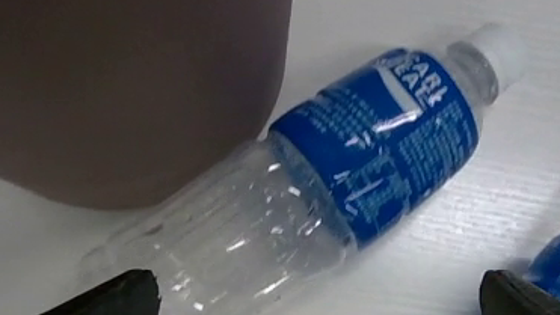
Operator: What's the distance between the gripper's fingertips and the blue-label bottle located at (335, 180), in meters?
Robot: 0.078 metres.
